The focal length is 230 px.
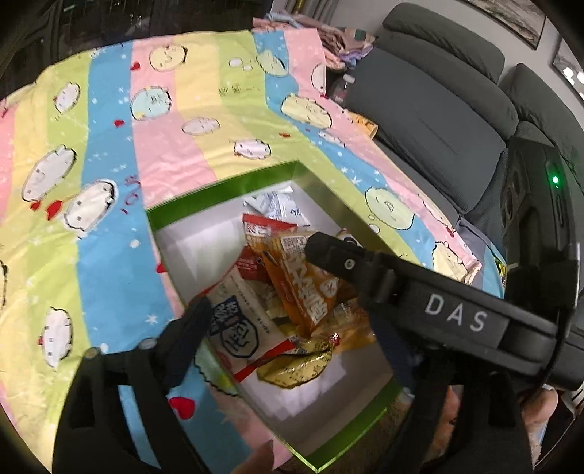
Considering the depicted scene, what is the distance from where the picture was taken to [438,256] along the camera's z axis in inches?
14.96

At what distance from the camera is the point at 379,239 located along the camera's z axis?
0.758 ft

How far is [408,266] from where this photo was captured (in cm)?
6.5

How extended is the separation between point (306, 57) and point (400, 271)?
0.750 m

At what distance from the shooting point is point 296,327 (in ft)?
0.592

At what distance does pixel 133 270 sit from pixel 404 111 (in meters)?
0.794

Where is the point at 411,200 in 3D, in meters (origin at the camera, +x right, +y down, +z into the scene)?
(0.280, -0.090, 0.471)

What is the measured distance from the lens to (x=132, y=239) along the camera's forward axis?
9.10 inches

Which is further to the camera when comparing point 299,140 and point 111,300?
point 299,140

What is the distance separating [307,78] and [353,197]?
1.576ft

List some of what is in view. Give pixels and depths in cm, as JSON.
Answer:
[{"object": "grey sofa", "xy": [438, 109], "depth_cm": 53.7}, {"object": "pastel cartoon cloth", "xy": [146, 146], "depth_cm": 33.3}, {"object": "orange packet", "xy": [307, 292], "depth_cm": 18.8}, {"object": "yellow cup", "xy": [365, 126], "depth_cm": 60.3}, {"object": "gold packet", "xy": [296, 368], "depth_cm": 15.6}, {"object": "blue label", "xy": [229, 308], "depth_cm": 18.8}]

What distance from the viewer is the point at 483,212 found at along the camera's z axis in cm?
55.0

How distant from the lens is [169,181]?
11.73 inches

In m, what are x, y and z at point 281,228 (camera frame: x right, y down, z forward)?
(-0.012, -0.010, 0.242)

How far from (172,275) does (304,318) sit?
0.152 m

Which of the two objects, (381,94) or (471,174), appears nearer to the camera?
(471,174)

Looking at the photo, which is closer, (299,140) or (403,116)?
(299,140)

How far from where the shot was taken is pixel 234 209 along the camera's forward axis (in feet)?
0.907
